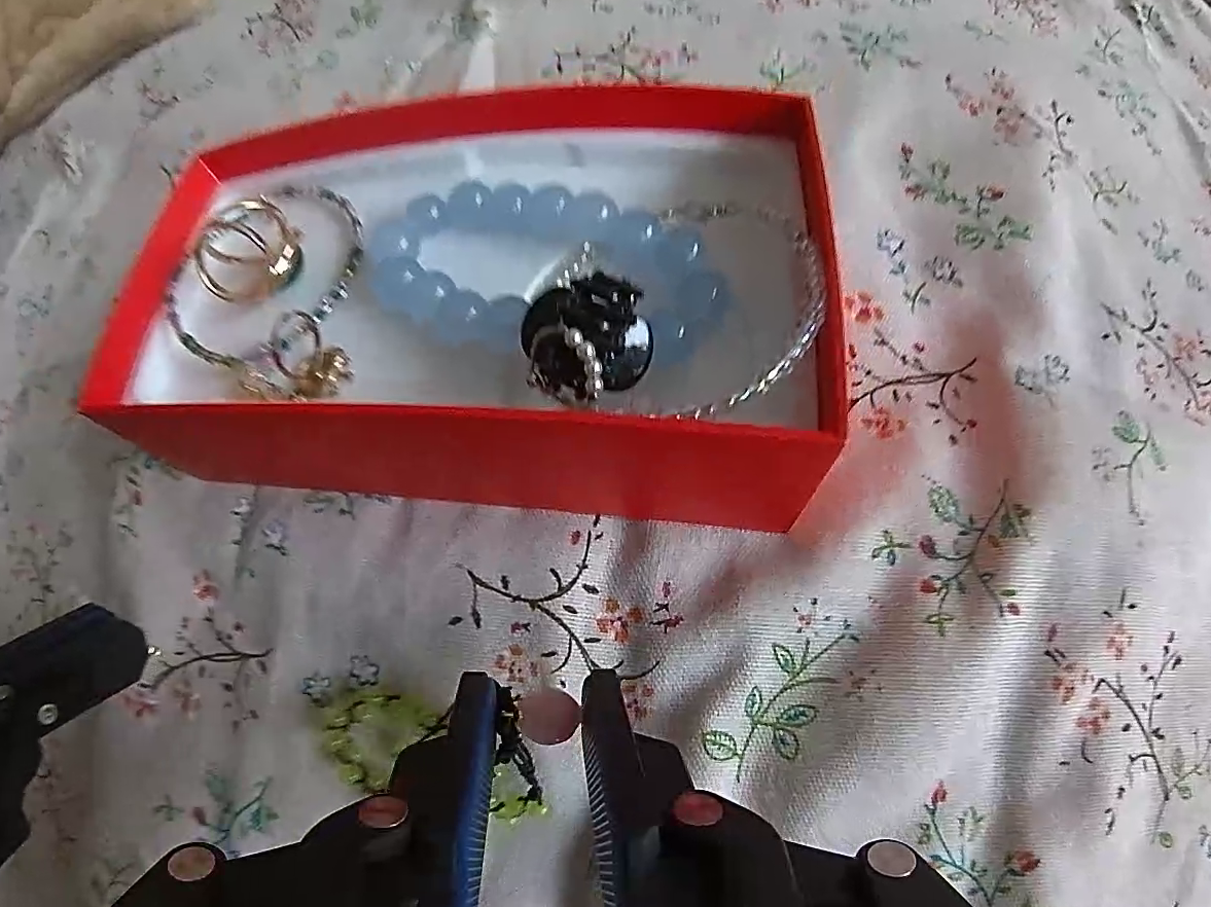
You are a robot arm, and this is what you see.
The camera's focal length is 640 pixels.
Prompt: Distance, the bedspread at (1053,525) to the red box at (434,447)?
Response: 15.1 centimetres.

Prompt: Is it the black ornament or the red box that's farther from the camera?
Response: The red box.

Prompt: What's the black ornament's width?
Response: 2.2 centimetres.

